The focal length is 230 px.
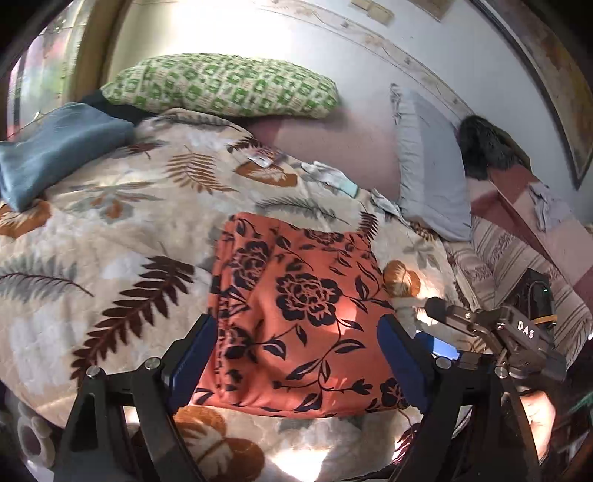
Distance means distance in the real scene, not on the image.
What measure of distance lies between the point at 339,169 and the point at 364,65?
52.8 centimetres

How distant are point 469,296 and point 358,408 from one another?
23.91 inches

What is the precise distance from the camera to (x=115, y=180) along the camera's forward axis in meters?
0.288

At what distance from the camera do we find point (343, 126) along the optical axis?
0.628 meters

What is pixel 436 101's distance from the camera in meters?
0.701

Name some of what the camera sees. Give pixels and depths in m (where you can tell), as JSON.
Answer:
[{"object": "green patterned pillow", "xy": [222, 85], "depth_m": 0.437}, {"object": "grey pillow", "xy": [430, 167], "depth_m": 0.601}, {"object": "folded blue cloth", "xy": [56, 148]}, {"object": "leaf-print blanket", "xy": [111, 223], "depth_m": 0.234}]

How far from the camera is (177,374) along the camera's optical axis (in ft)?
0.215

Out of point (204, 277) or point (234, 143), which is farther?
point (234, 143)

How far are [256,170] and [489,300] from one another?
826 millimetres

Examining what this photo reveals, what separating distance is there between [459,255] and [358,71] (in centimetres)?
81.9

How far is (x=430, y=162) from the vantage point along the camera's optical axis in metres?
0.602

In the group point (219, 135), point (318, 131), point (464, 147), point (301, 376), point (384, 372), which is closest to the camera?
point (301, 376)

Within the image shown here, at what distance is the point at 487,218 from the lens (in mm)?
727

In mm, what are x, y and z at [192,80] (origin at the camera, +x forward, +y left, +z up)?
(402, 259, 440)

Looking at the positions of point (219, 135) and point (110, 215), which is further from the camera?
point (219, 135)

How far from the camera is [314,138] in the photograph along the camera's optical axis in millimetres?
614

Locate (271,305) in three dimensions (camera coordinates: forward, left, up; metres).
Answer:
(0.228, 0.025, -0.051)

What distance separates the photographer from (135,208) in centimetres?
27.4
